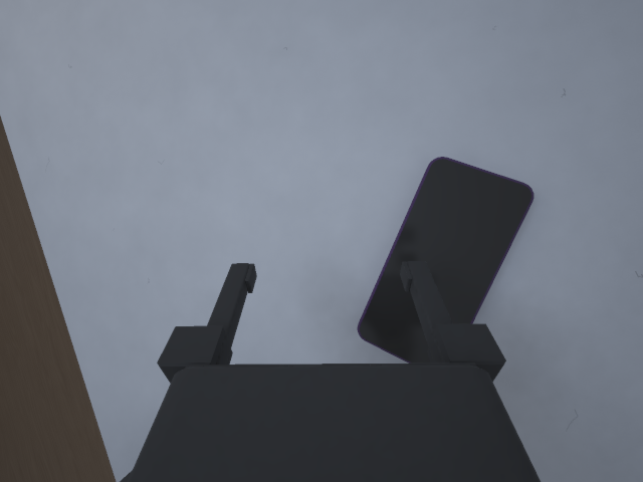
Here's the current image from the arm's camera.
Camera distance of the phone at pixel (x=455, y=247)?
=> 8.1 in.
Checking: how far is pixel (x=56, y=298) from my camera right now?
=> 45.0 in.
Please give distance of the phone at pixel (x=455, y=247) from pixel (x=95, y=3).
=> 16.7 in.
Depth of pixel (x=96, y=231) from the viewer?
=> 11.8 in.
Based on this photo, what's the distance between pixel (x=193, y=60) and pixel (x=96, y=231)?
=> 7.9 in.
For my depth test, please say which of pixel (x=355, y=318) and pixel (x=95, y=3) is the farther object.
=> Pixel (x=95, y=3).
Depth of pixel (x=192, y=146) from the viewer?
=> 10.6 in.
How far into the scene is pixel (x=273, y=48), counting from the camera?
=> 9.7 in.
